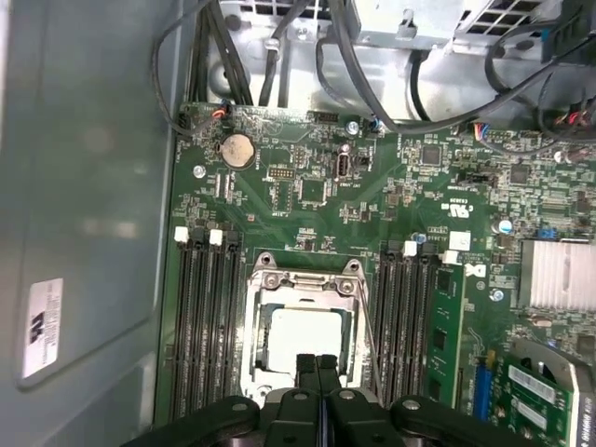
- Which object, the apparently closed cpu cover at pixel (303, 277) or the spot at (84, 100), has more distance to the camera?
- The apparently closed cpu cover at pixel (303, 277)
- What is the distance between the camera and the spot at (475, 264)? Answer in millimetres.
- Roughly 235 millimetres
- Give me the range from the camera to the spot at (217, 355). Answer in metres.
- Roughly 0.231 metres
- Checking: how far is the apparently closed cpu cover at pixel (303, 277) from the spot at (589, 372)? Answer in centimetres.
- Roughly 14.9 centimetres
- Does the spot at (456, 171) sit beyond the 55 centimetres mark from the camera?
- Nope
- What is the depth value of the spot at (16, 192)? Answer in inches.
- Roughly 4.0 inches
